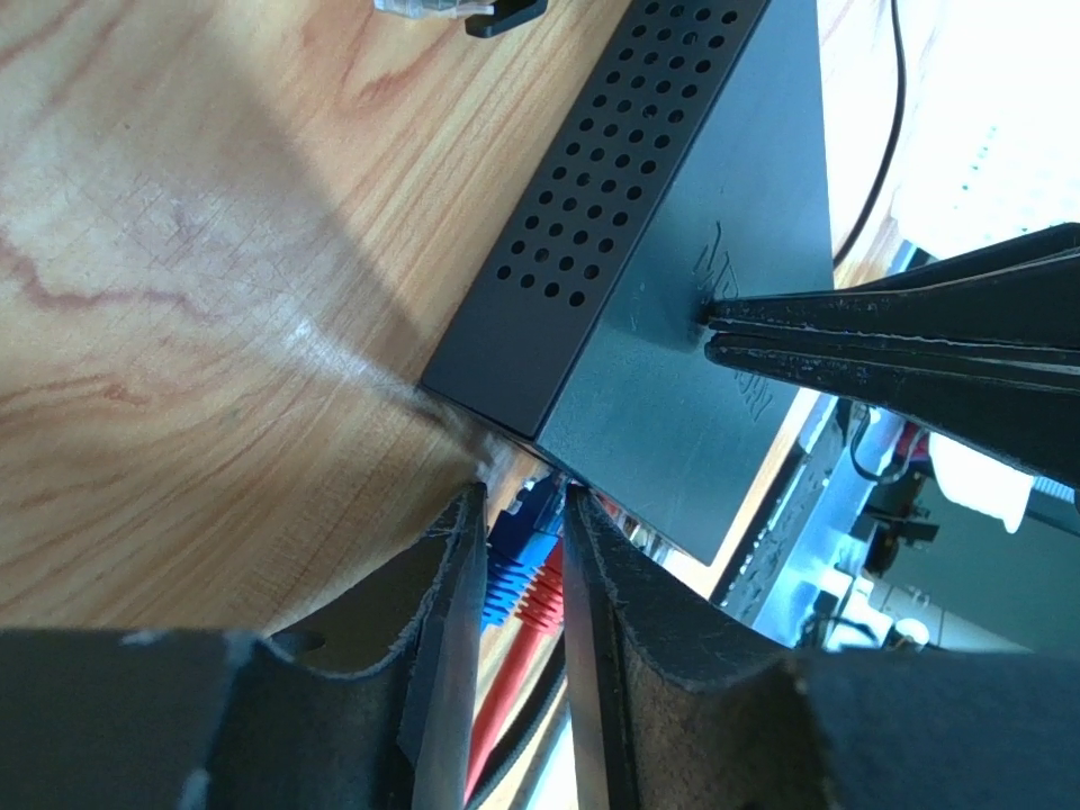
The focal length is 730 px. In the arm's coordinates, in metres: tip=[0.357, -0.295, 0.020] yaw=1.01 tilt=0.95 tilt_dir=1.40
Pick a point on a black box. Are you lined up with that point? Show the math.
Black box: pixel (669, 217)
Spot straight below the gripper: (523, 505)
Offset right in the picture ≈ 0.018 m
Offset up in the picture ≈ 0.058 m
Picture right, in the arm's axes = (cos(yaw), sin(yaw)) = (cos(1.01), sin(1.01)) = (0.532, 0.847)
Picture up, in the arm's axes = (-sin(yaw), cos(yaw)) = (-0.847, 0.532)
Move = offset right * picture right + offset up * picture up = 0.018 * (0.532, 0.847) + 0.058 * (-0.847, 0.532) = (-0.040, 0.046) m
New position = tip + move = (0.357, -0.295) + (-0.040, 0.046) = (0.317, -0.249) m
Length of the move = sqrt((-0.040)^2 + 0.046^2) = 0.061 m
Lined up (within 0.02 m)? 0.061 >= 0.02, so no
